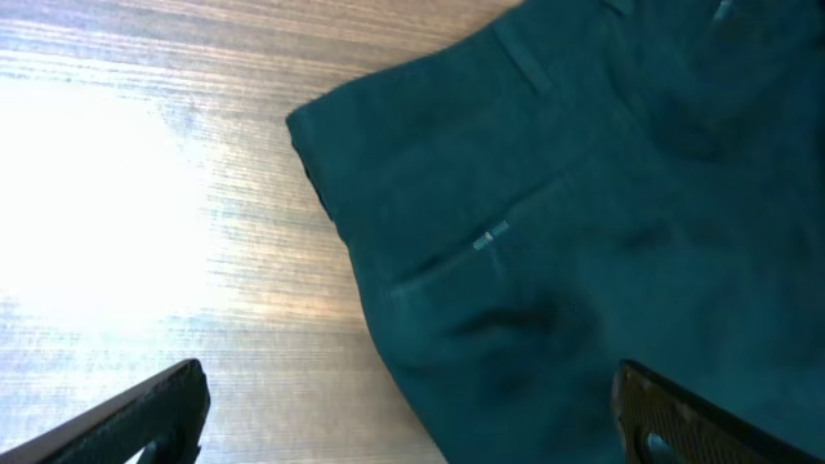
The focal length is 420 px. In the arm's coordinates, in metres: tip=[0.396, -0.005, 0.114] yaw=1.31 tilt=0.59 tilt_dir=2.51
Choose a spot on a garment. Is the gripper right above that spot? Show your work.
Garment: at (565, 172)
Where the gripper would land: (354, 317)
Offset right in the image ≈ 0.124 m
Offset up in the image ≈ 0.085 m
Image right, in the arm's axes = (cos(yaw), sin(yaw)) = (cos(1.31), sin(1.31)) = (0.258, 0.966)
Image up, in the arm's axes = (-sin(yaw), cos(yaw)) = (-0.966, 0.258)
Move = offset right × image right + offset up × image up = 0.124 × (0.258, 0.966) + 0.085 × (-0.966, 0.258) = (-0.050, 0.142) m
New position = tip + move = (0.396, -0.005) + (-0.050, 0.142) = (0.346, 0.137) m
Distance to move = √((-0.050)² + 0.142²) = 0.151 m
Lined up (within 0.02 m)? 0.151 ≥ 0.02, so no
